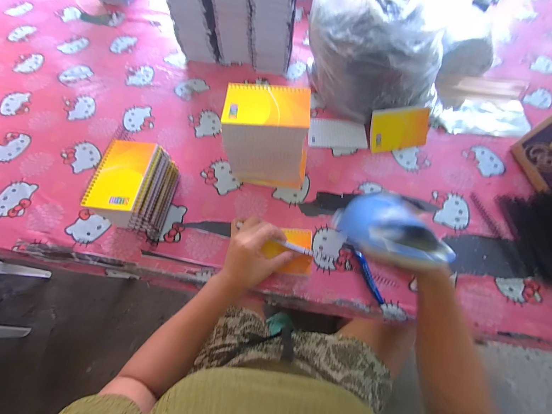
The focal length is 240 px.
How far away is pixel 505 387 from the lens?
1.061 metres

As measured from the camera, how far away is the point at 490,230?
458 millimetres

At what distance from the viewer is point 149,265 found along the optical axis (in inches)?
16.86

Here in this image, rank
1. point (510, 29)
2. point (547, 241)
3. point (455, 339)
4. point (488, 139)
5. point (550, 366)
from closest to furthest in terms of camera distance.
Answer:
point (455, 339) < point (547, 241) < point (488, 139) < point (510, 29) < point (550, 366)

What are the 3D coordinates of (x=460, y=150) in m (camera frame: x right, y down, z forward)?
(0.419, -0.127, 0.546)

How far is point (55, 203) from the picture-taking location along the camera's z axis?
47.9 cm

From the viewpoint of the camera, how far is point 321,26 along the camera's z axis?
49.8cm

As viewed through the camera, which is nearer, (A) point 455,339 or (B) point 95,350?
(A) point 455,339

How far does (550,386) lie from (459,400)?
1.331m

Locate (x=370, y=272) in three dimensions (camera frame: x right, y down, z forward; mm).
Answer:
(163, 112, 415)

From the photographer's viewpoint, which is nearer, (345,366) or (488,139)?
(345,366)

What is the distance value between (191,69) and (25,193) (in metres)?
0.481

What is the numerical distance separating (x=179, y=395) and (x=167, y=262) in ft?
0.788

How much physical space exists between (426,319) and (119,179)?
1.672 feet

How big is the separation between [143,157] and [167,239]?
0.153m

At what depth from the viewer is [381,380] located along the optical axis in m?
0.492

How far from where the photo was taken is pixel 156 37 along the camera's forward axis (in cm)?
71.6

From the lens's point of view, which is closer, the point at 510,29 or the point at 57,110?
the point at 57,110

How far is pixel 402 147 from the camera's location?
550mm

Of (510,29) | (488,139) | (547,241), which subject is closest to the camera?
(547,241)

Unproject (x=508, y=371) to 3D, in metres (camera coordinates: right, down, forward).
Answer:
(1.033, 0.731, 1.068)

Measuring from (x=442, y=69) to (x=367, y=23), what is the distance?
307 mm

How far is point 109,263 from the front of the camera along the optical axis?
17.01 inches
